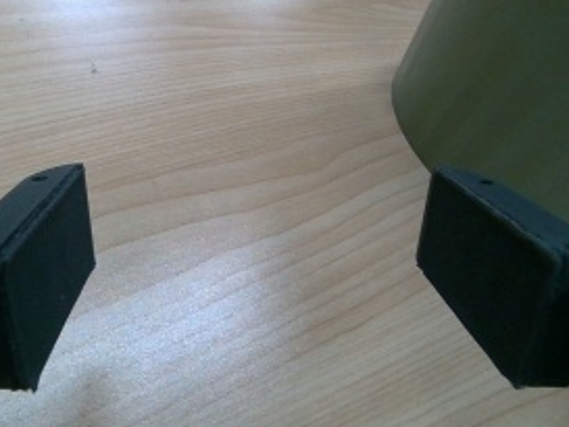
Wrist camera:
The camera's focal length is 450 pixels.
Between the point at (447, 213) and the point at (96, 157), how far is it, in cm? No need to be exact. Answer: 13 cm
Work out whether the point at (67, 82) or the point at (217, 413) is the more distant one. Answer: the point at (67, 82)
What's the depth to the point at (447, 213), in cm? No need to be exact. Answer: 10 cm
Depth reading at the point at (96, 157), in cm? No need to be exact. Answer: 18 cm
